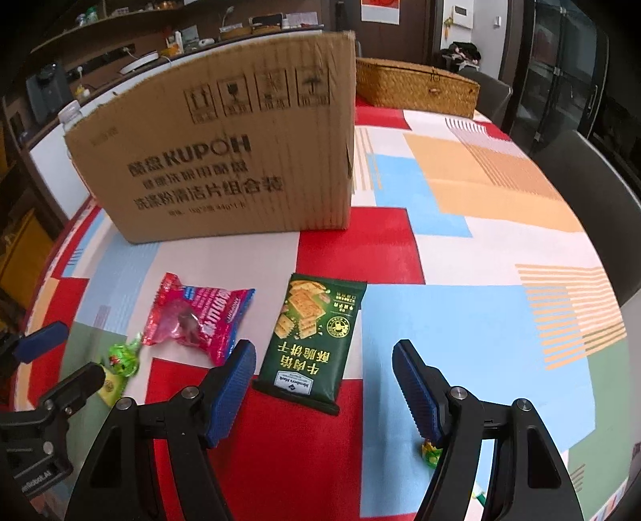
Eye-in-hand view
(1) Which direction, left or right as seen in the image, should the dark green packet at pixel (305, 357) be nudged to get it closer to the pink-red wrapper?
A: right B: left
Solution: B
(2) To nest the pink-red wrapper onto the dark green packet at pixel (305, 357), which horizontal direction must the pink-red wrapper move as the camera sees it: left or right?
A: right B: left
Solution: A
